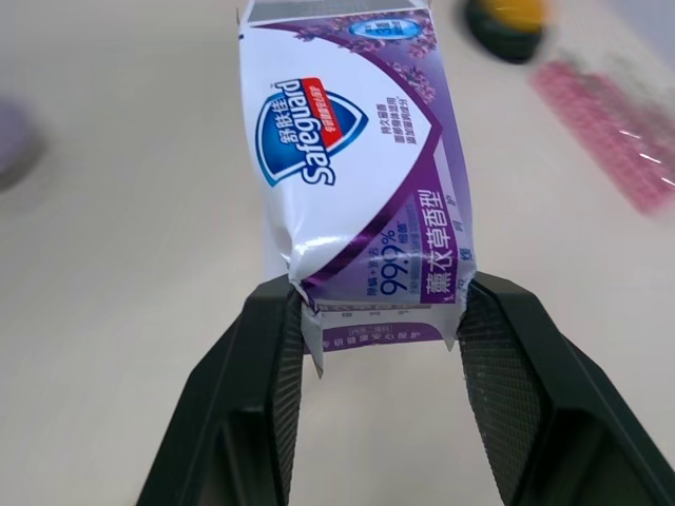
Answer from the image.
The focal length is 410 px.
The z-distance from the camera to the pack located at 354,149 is 93 millimetres.
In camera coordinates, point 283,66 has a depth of 108 millimetres.
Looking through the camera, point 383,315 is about 88 millimetres away.
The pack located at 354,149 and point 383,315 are 37 millimetres apart.
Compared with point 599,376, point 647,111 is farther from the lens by 264 millimetres.
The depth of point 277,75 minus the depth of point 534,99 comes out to -203 millimetres.
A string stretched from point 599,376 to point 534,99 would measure 298 millimetres.
